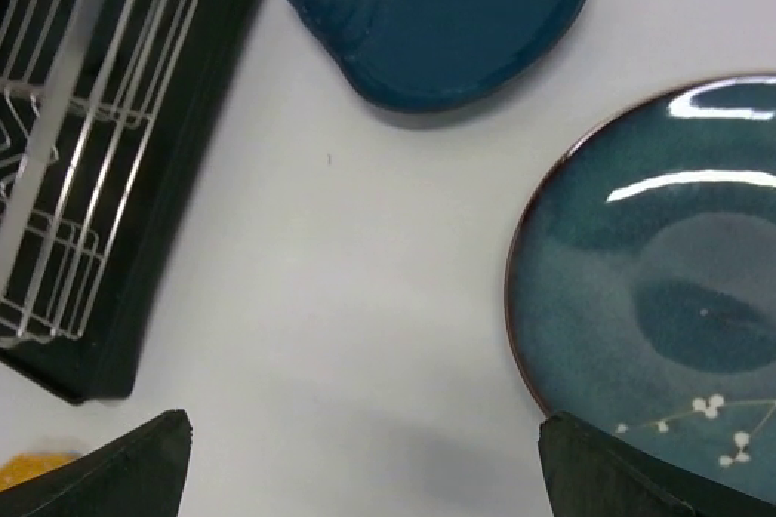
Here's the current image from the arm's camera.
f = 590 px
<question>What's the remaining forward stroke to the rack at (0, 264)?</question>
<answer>176mm</answer>
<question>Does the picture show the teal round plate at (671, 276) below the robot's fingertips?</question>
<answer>no</answer>
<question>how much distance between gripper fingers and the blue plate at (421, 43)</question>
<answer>310mm</answer>
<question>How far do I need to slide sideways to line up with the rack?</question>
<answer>215mm left</answer>
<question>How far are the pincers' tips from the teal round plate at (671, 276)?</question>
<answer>229mm</answer>
